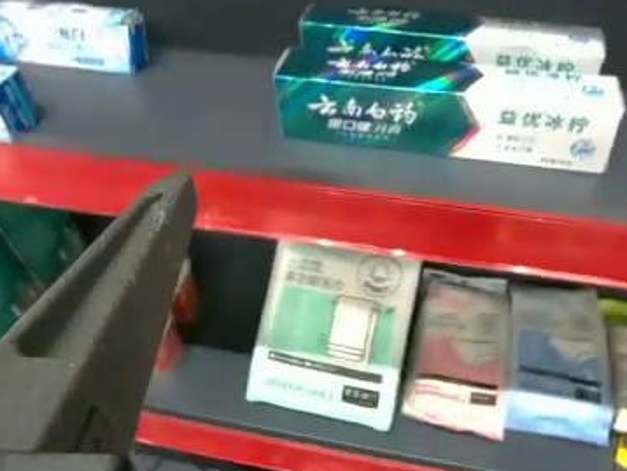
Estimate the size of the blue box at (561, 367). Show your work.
Real span ≈ 18.0 cm
Endpoints: (558, 436), (565, 291)
Span in the image = sqrt((565 - 558)^2 + (436 - 291)^2) = 145 px
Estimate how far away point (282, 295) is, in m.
0.704
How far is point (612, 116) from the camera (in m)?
0.329
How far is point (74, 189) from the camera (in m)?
0.385
